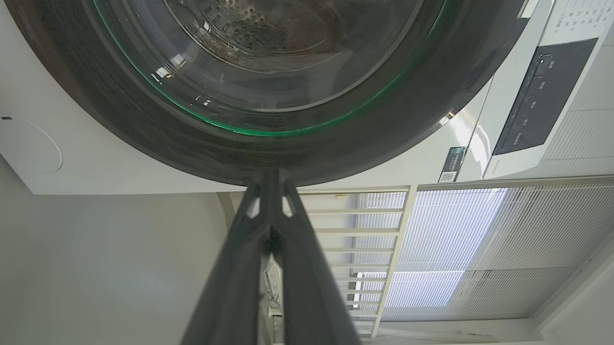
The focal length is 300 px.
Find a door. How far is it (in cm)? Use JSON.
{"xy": [270, 147], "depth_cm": 36.9}
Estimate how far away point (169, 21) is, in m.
0.35
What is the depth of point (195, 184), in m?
0.46
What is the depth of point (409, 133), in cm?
33.4
